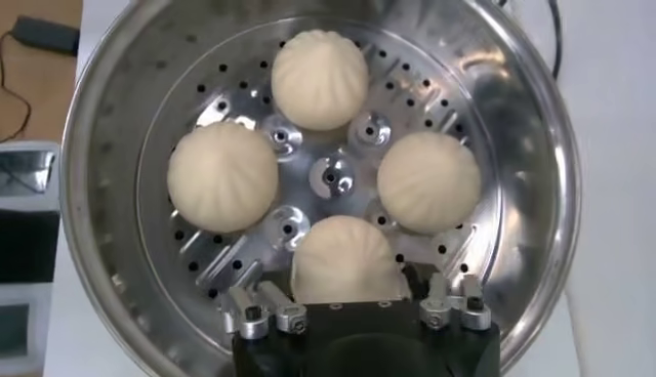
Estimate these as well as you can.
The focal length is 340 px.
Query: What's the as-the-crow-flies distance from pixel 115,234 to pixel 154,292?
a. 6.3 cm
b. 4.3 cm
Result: b.
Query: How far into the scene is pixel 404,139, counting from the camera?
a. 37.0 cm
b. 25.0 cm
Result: b.
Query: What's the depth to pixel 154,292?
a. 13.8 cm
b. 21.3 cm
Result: b.
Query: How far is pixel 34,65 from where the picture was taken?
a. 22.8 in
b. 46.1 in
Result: b.
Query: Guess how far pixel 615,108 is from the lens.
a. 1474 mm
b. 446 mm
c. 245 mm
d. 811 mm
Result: b.
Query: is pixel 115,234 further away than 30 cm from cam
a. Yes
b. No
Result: b.
